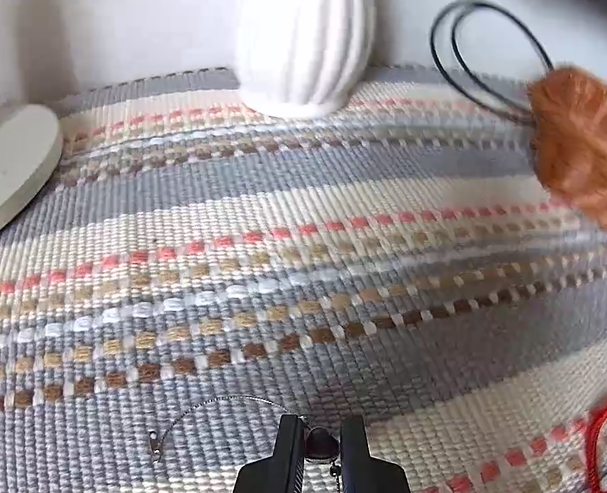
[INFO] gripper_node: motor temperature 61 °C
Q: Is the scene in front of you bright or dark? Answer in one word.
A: Bright
Q: Find the distance between the dark pendant seen at x=320, y=443 and the camera. Reply in plain English.
A: Approximately 4.6 inches.
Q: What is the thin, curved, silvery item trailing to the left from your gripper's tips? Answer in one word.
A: Chain
Q: Could you estimate how far pixel x=205, y=411 is from the camera? Reply in plain English.
A: Depth: 5.0 inches.
Q: Looking at this photo, is the striped woven mat seen at x=198, y=275 or pixel x=277, y=382 farther from where the picture was taken? Reply in plain English.
A: The striped woven mat seen at x=198, y=275 is further.
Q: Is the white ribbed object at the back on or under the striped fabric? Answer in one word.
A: On
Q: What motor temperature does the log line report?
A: The log line reports a motor temperature of 61 °C.
